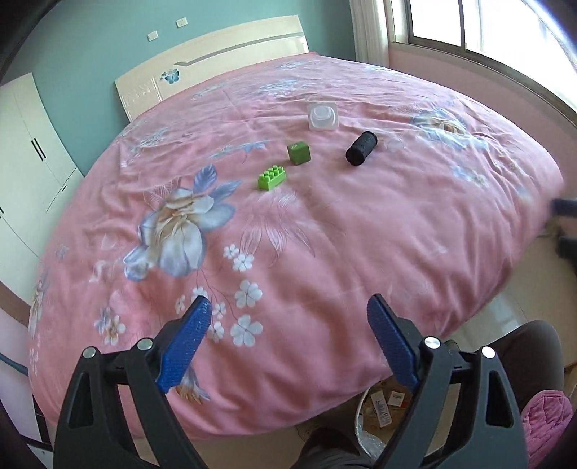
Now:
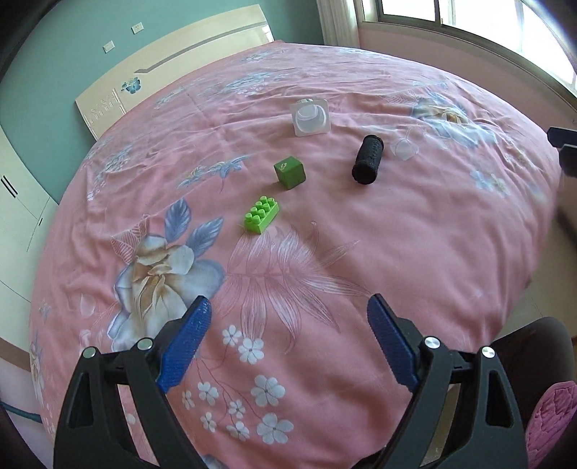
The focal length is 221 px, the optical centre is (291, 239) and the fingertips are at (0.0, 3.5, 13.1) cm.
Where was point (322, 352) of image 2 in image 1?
[298, 267]
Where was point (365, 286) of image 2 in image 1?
[340, 226]
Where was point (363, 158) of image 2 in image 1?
[355, 145]
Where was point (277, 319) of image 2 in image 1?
[268, 242]
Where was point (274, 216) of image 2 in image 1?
[281, 180]
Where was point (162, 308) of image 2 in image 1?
[179, 235]
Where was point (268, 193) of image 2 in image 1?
[279, 165]
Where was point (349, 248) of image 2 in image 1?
[333, 203]
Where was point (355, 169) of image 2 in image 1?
[348, 151]
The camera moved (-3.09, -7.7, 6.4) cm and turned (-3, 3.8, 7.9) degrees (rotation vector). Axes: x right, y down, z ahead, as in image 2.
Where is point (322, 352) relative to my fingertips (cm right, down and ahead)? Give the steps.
Same point in image 1: (298, 267)
Lens distortion: too large to triangulate
Depth ≈ 16.7 cm
Right of the camera ≈ 2.6 cm
Down from the camera ≈ 9.4 cm
From the fingertips = (right, down, depth) − fingertips = (2.6, 9.4, 16.7) − (0.0, 3.5, 13.1) = (2.6, 5.9, 3.6) cm
Would the fingertips close on that exact spot? no
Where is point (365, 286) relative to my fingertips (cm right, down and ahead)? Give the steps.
Same point in image 1: (340, 226)
Lens distortion: small
Without the rotation = (340, 226) rotated by (3, -3.8, -7.9) degrees = (322, 209)
Parallax in y = 209 − 286 = -77 px
Pixels from centre = 209 − 239 = -30 px
Depth = (focal length × move down − pixels from centre × move ahead) / parallax = (221 × (-7.7) − (-30) × 6.4) / (-77) = (-1701.7 − (-192)) / (-77) = -1509.7 / (-77) = 19.6 cm
Right of the camera ≈ 6.9 cm
Down from the camera ≈ 4.4 cm
From the fingertips = (right, down, depth) − fingertips = (6.9, 4.4, 19.6) − (0.0, 3.5, 13.1) = (6.9, 0.9, 6.5) cm
Would the fingertips close on that exact spot? no
